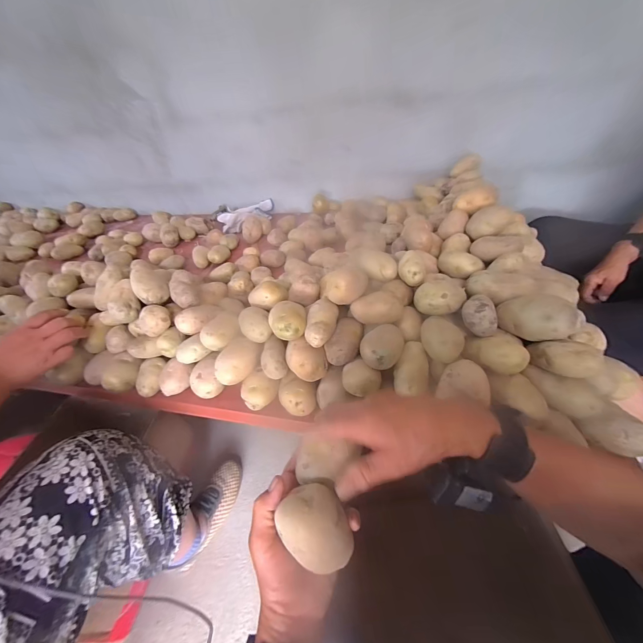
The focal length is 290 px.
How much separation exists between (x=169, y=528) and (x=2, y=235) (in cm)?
120.8

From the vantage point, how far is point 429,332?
38.1 cm

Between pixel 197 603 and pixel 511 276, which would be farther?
pixel 197 603

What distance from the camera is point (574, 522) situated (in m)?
0.238

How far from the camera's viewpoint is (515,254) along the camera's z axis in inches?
17.77

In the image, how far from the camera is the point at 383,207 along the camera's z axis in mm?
899

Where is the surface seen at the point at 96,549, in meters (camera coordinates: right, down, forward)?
(-0.270, 0.273, 0.348)

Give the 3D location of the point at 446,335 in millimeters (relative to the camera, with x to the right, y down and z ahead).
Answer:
(156, 18, 363)

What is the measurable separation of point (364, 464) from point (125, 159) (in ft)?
4.053

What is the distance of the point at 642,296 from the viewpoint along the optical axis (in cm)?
60.6

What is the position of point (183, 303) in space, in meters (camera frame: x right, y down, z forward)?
(-0.244, -0.031, 0.514)

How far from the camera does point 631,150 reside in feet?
2.432

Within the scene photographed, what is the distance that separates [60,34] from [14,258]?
2.164 ft

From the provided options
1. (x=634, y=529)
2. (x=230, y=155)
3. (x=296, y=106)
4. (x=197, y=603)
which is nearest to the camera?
(x=634, y=529)

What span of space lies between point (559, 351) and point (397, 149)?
32.54 inches

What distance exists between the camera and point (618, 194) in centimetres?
80.2

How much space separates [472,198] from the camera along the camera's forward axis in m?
0.577

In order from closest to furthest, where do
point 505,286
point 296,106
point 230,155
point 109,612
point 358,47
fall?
point 505,286, point 109,612, point 358,47, point 296,106, point 230,155

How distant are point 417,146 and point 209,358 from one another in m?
0.906

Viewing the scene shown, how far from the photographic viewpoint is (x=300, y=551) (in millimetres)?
229

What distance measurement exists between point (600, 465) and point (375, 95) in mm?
980

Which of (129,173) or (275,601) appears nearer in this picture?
(275,601)
